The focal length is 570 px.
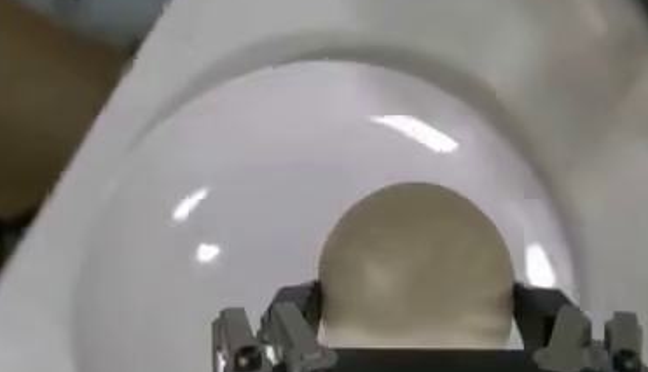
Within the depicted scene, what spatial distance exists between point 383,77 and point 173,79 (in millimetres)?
139

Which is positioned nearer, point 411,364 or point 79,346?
point 411,364

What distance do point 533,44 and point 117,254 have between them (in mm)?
306

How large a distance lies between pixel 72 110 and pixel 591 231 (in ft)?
3.373

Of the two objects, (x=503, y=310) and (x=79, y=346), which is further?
(x=79, y=346)

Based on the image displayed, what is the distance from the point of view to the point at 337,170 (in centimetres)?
38.0

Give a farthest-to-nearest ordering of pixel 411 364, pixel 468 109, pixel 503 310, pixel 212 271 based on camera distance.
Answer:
1. pixel 212 271
2. pixel 468 109
3. pixel 503 310
4. pixel 411 364

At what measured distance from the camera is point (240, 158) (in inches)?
14.85

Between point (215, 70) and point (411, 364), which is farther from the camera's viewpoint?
point (215, 70)

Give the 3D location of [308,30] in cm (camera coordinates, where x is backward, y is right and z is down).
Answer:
(-38.2, -1.0, -10.4)

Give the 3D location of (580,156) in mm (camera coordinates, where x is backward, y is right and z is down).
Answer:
(-380, 179, -20)

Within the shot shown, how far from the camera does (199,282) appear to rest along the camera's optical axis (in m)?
0.388

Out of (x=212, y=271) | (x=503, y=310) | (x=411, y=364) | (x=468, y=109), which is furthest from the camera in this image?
(x=212, y=271)

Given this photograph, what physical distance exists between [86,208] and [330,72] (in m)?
0.183

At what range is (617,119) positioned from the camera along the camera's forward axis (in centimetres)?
37.7

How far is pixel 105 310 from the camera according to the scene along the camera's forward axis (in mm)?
379

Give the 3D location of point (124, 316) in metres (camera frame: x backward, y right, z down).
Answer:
(-0.383, -0.124, 0.082)

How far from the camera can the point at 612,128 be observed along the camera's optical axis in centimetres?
37.8

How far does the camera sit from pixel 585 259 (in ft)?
1.259

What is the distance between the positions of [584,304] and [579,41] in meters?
0.184

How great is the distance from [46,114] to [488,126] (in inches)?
40.12

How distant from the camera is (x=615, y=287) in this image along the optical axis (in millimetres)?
384

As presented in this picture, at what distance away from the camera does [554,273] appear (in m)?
0.367
